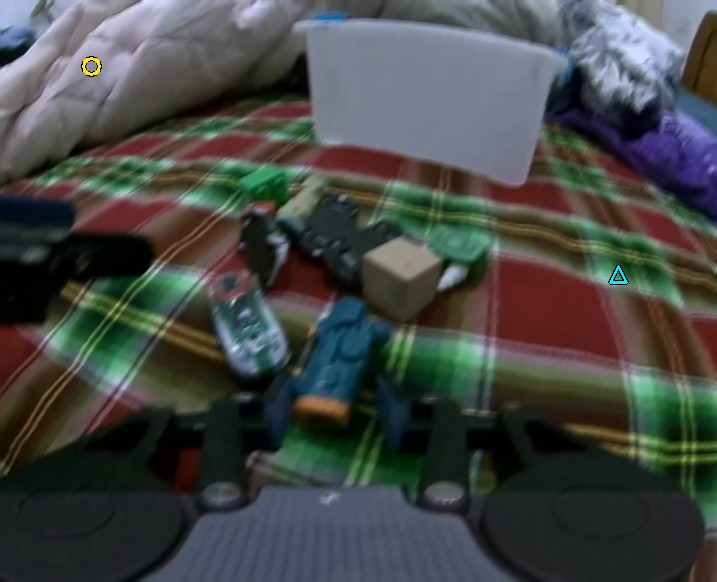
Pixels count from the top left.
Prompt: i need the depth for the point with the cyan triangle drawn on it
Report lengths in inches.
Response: 9.0 inches

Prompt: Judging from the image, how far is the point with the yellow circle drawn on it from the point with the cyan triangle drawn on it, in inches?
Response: 27.9 inches

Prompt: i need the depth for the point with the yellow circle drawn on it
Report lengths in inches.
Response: 15.9 inches

